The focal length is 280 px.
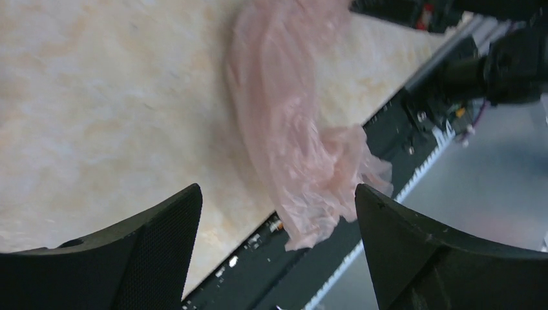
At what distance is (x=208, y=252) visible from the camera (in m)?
0.288

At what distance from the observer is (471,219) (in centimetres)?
49.7

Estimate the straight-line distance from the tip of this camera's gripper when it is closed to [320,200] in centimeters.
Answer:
15.3

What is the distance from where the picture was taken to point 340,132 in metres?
0.323

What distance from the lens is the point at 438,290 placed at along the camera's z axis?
0.234 ft

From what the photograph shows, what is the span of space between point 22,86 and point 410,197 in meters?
0.465

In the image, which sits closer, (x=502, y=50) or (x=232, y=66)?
(x=232, y=66)

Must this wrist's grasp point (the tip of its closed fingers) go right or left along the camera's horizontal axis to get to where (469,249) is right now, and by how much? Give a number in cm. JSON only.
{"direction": "right", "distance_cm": 4.6}

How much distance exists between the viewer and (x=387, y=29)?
38.9 cm

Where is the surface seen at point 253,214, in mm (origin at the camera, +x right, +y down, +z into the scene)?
(-28, 65, 310)

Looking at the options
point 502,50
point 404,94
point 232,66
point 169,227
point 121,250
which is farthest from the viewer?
point 404,94

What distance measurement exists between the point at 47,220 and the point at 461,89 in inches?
19.88

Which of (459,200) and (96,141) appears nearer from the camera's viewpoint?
(96,141)

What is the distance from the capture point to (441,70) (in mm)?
421

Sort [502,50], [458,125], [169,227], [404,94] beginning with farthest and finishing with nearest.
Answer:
[458,125] > [404,94] > [502,50] > [169,227]

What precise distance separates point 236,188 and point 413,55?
33.0 cm

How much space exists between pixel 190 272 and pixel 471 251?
0.273 m

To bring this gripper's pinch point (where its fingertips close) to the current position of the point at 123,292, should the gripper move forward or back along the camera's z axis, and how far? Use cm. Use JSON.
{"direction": "back", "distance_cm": 7.4}

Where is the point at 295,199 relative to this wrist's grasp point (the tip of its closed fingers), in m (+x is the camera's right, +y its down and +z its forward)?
(0.016, 0.026, 0.132)

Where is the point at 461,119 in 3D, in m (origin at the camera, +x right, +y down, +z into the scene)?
(0.307, -0.060, 0.463)

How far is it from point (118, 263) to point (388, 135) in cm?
38.1

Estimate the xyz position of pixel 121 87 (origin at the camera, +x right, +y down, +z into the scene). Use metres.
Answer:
(-0.139, -0.060, 0.246)

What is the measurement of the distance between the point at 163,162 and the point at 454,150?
45.2 centimetres

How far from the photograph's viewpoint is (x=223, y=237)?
0.295 meters

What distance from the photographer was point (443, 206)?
459 millimetres

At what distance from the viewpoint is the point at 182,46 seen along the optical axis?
0.878ft

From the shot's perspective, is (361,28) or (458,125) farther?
(458,125)
